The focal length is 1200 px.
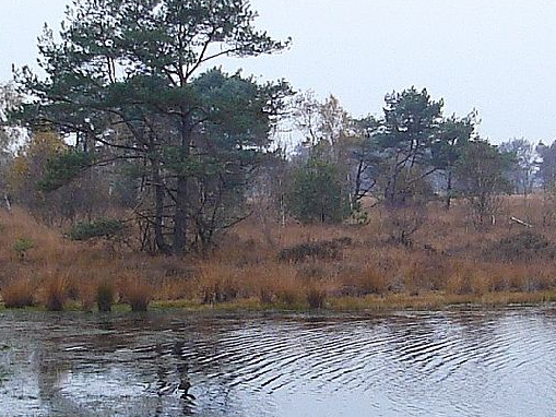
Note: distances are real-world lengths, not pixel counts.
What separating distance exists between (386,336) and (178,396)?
4643 mm

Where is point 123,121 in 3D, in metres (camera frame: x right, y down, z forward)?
(-3.07, -1.74, 24.30)

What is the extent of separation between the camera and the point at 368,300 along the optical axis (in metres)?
18.1

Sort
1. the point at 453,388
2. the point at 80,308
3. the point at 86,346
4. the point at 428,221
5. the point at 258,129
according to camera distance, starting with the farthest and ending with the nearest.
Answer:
the point at 428,221, the point at 258,129, the point at 80,308, the point at 86,346, the point at 453,388

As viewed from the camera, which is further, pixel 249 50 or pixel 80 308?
pixel 249 50

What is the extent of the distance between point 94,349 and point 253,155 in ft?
44.7

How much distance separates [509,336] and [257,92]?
1164 cm

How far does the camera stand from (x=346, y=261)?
23386 millimetres

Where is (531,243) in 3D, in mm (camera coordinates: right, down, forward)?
(5987, 836, 28180)

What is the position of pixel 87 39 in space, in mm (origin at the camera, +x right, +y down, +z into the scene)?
(-3693, -3294, 23689)

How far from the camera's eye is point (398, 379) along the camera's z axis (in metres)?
10.5

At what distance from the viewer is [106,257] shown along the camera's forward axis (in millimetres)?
24936

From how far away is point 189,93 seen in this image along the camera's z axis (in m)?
23.8

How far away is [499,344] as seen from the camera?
1299 cm

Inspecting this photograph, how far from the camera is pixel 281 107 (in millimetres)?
25067

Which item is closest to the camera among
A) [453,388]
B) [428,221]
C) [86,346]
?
[453,388]

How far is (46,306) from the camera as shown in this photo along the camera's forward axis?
1714 cm

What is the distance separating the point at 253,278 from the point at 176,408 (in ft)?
32.5

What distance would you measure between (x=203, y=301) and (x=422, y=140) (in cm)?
3153

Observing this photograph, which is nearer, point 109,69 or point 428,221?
point 109,69

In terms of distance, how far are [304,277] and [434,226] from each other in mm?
19058

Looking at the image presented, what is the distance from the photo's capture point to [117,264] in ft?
75.2

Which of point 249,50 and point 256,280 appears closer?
point 256,280
